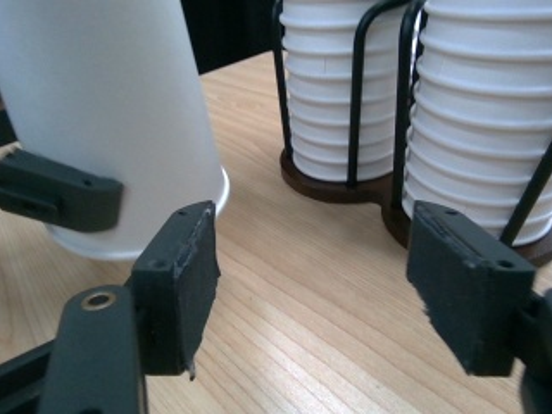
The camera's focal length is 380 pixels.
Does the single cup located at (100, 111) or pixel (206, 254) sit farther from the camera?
the single cup located at (100, 111)
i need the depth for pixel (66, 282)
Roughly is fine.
approx. 23 centimeters
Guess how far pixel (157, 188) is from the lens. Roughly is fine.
approx. 15 centimeters
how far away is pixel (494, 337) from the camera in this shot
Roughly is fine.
approx. 7 centimeters
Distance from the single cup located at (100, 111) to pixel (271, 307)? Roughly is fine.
approx. 13 centimeters
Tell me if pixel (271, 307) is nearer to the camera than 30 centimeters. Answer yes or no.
yes
